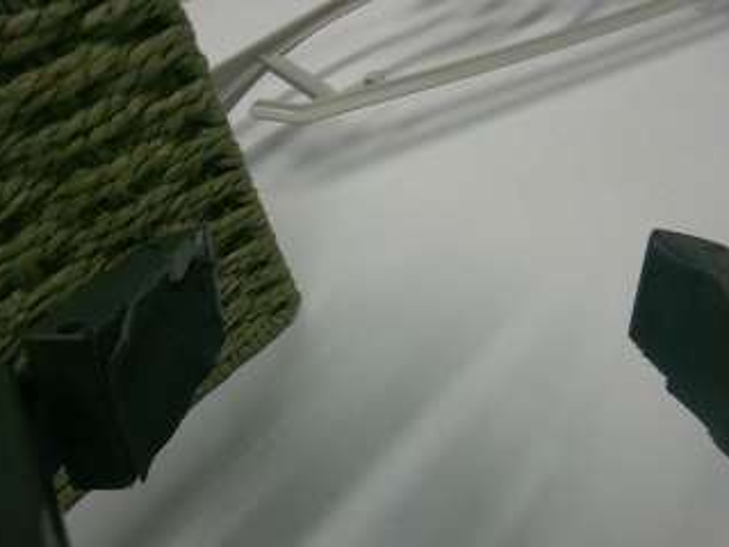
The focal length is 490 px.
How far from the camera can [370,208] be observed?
0.686ft

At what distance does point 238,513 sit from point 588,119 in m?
0.22

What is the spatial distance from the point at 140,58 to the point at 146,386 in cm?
6.8

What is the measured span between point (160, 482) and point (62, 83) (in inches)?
4.15

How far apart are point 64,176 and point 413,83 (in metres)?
0.21

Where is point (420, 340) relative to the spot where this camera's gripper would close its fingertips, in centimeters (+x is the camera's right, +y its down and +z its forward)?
(0.1, 1.6, 4.9)

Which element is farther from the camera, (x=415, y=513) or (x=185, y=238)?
(x=415, y=513)

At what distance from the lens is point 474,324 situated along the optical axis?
0.16m

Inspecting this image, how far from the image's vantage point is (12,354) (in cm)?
11.3

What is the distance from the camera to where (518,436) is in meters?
0.14

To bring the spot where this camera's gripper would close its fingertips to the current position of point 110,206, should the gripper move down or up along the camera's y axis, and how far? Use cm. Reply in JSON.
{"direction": "up", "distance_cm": 2.2}

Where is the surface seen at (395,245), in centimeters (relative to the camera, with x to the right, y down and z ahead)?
(1.2, -1.1, 19.2)

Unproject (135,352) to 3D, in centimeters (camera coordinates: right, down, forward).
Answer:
(-3.3, 1.1, 7.3)

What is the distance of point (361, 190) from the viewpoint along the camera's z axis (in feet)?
0.72

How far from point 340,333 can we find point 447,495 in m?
0.06

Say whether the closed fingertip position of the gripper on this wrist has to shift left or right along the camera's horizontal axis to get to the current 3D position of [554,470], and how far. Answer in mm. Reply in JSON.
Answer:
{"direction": "right", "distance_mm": 33}

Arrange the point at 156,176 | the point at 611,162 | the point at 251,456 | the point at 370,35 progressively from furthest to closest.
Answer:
the point at 370,35, the point at 611,162, the point at 251,456, the point at 156,176

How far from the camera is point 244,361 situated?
0.16 metres

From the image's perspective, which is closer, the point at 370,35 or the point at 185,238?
the point at 185,238

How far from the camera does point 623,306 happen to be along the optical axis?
15.8 centimetres

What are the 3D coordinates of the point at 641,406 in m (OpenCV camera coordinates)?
(0.079, 0.038, 0.135)

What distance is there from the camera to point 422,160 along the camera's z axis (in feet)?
0.75

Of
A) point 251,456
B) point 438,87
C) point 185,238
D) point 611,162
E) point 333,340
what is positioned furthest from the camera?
point 438,87

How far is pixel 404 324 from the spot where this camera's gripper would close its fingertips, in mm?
55

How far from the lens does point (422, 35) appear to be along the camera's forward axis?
1.047ft

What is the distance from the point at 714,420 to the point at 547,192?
0.459 feet

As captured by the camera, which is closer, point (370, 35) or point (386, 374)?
point (386, 374)
